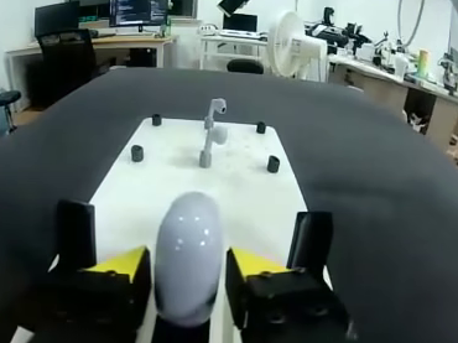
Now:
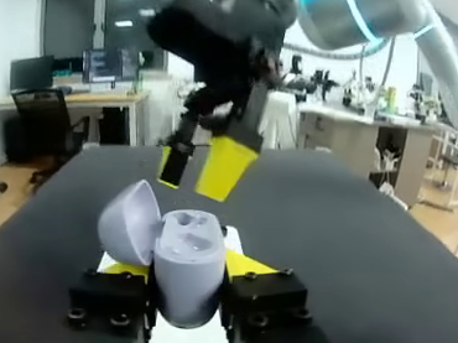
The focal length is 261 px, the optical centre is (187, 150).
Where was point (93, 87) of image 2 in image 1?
[120, 30]
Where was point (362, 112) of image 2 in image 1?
[392, 71]
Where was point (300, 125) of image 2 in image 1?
[329, 75]
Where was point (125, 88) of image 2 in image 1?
[153, 32]
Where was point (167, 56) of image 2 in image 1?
[196, 3]
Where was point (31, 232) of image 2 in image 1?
[49, 130]
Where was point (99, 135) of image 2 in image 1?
hidden
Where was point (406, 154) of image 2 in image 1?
[433, 121]
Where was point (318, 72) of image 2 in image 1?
[350, 25]
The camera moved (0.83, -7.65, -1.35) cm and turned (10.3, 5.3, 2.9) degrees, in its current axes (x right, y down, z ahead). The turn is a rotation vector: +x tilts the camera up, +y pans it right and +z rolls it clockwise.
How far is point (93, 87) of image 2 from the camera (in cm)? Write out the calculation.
Match in image 1: (120, 30)
Lens distortion: too large to triangulate
Depth ≈ 229.0 cm
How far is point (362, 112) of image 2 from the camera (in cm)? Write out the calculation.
Match in image 1: (392, 71)
Lens distortion: too large to triangulate
Depth ≈ 152.4 cm
